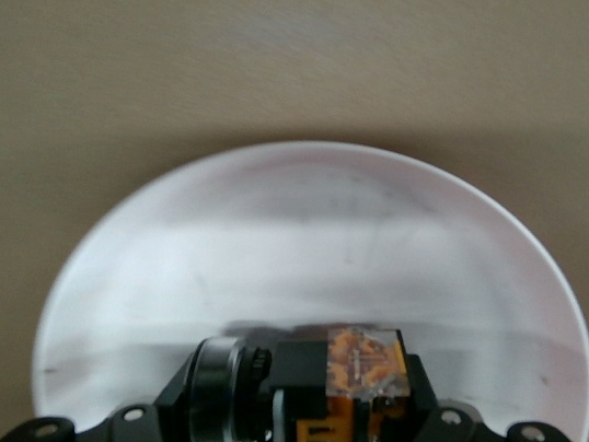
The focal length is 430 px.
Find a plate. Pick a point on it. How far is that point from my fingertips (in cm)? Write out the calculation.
Where the fingertips would meet: pixel (308, 372), depth ≈ 16.4 cm
Plate: pixel (264, 243), depth ≈ 14.4 cm
Ahead = object depth - fingertip depth = 14.4 - 16.4 = -2.0 cm
Right of the fingertips ≈ -1.4 cm
Down from the fingertips ≈ -5.1 cm
Straight-line distance = √(ahead² + right² + down²) = √((-2.0)² + (-1.4)² + (-5.1)²) = 5.7 cm
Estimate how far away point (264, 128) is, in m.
0.138
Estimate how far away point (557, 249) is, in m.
0.147
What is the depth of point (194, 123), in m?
0.137
